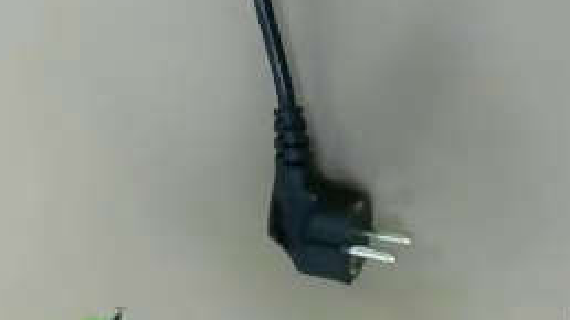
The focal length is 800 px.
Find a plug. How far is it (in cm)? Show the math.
Pixel: (319, 217)
Edge pixels: (274, 238), (338, 184)
Span in the image = √((338 − 274)² + (238 − 184)²) = 84 px
Real span ≈ 3.3 cm
Depth = focal length × real span ÷ span in the image = 800 × 3.3 ÷ 84 = 31.4 cm
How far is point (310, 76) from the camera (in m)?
0.318
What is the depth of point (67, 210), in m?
0.337
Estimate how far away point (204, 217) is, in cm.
32.9
